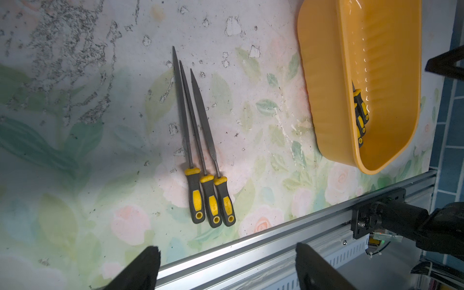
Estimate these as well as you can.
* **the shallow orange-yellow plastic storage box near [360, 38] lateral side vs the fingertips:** Right
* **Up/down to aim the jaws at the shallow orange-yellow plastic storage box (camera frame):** Up
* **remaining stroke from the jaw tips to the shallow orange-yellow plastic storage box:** 10 inches
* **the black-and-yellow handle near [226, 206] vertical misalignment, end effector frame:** 2 inches down
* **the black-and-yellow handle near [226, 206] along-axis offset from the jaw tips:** 3 inches
